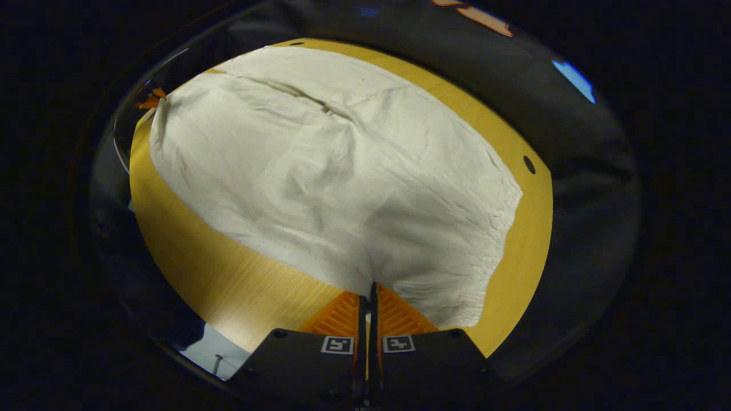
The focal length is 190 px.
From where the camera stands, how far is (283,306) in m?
0.153

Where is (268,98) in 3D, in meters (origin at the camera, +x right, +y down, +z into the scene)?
(-0.147, -0.191, 0.197)

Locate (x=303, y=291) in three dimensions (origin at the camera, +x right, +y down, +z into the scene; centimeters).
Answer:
(-6.4, 9.4, 16.2)

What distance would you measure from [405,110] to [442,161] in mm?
113

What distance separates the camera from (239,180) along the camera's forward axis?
6.55 inches

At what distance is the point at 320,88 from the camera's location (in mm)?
221

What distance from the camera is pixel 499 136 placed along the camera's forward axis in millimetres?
320

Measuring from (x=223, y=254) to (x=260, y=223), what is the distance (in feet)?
0.216

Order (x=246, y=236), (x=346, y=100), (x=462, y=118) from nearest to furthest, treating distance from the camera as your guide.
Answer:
(x=246, y=236) → (x=346, y=100) → (x=462, y=118)

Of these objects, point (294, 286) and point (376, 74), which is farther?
point (376, 74)

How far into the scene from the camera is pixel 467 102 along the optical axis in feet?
1.086

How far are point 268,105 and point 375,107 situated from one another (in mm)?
157

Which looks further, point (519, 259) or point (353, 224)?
point (519, 259)

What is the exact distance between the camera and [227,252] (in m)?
0.153

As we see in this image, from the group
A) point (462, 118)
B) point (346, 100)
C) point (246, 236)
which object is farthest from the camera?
point (462, 118)

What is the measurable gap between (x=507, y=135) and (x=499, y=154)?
134 millimetres

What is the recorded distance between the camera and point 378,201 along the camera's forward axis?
0.190 meters

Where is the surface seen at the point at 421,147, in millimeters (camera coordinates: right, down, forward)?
(72, -94, 221)

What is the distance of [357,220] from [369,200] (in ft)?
0.088

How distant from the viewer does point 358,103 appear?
225mm

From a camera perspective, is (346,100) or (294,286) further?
(346,100)

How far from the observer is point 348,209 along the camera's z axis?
18.3cm

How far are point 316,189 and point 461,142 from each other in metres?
0.237
